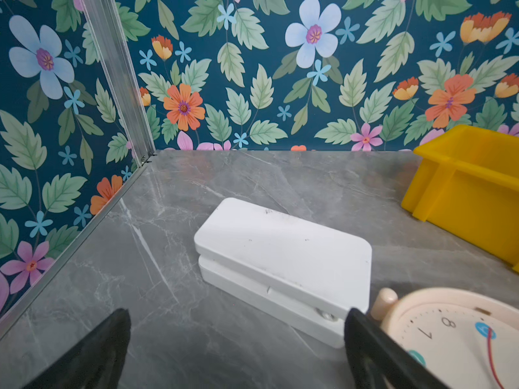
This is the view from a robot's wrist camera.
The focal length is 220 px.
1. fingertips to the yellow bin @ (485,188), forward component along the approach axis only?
Close to 0.130 m.
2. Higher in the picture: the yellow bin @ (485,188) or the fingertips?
The yellow bin @ (485,188) is higher in the picture.
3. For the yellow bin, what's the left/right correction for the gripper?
0.245 m right to line up with the yellow bin.
